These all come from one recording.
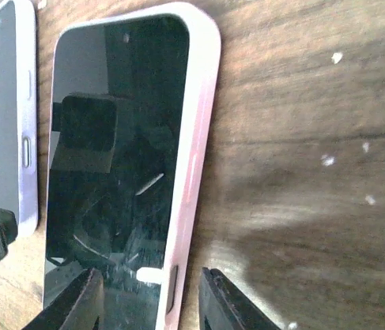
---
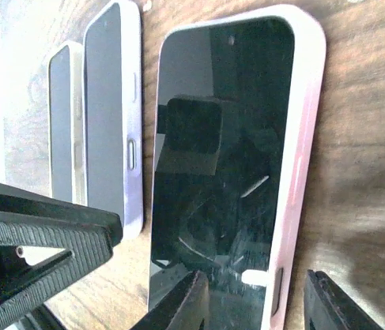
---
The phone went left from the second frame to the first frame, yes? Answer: yes
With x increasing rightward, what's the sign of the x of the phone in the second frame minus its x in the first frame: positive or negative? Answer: positive
